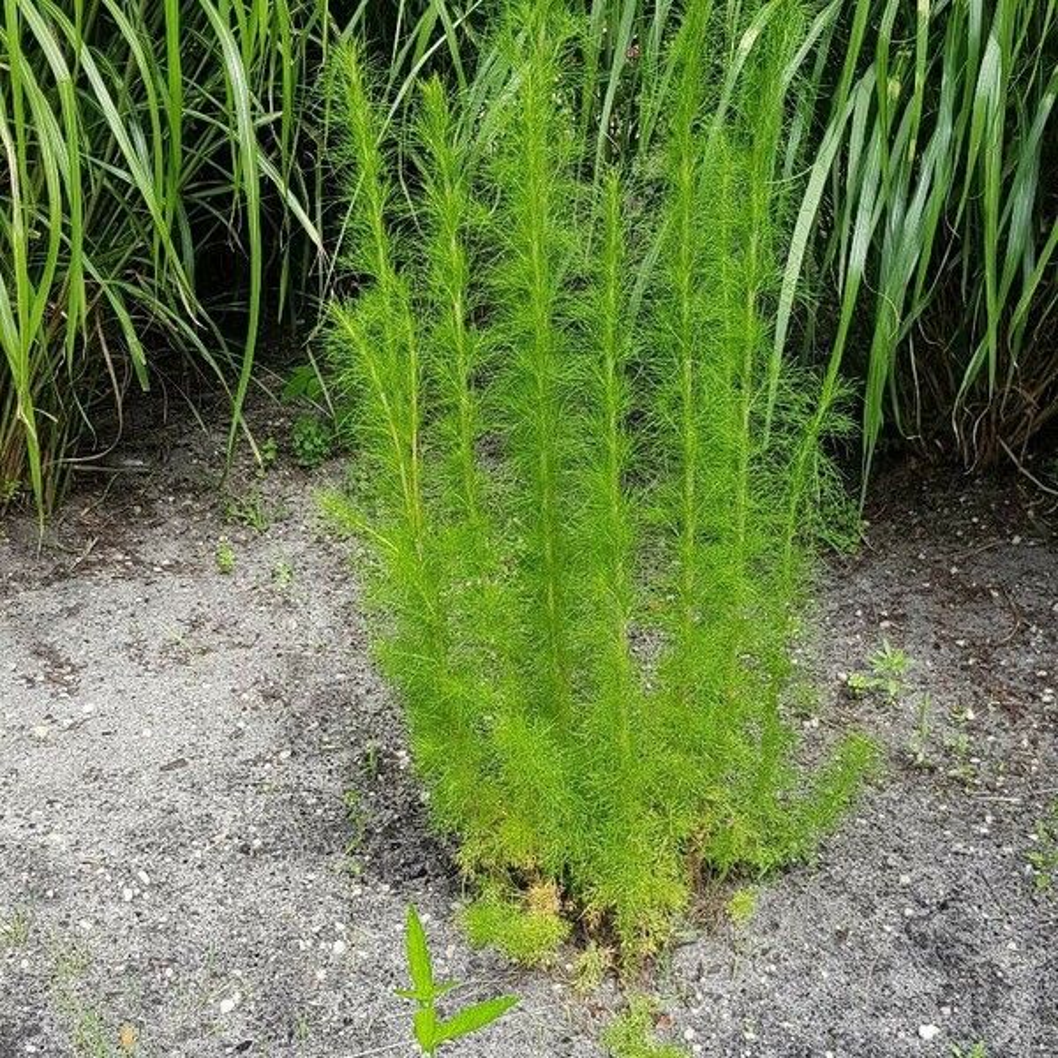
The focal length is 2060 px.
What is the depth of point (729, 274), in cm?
178.5
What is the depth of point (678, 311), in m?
1.78
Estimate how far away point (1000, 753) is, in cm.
229.1
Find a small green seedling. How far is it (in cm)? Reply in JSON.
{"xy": [434, 991], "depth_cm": 166.8}
